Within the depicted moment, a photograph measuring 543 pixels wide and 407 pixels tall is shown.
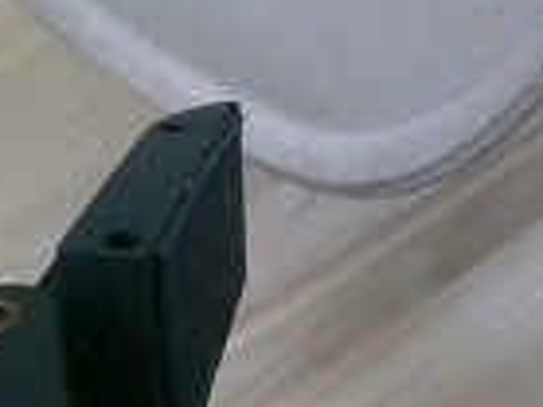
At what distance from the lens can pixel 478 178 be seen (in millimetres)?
274

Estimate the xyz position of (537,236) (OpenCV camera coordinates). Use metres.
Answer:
(0.082, 0.010, 0.254)

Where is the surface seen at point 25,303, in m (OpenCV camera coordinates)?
(-0.021, 0.009, 0.079)

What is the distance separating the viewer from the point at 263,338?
0.26 m

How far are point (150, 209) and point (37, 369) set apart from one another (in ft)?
0.07

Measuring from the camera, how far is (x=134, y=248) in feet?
0.26

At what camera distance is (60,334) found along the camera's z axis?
3.00 inches

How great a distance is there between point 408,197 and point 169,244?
202 millimetres

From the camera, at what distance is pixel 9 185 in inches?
10.70

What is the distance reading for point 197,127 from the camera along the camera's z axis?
108 mm

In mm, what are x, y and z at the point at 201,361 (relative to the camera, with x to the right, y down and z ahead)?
(-7, 17, 92)

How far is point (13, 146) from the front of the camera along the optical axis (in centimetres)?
26.5

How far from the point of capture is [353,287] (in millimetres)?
260

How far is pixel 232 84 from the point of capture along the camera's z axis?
0.19 meters
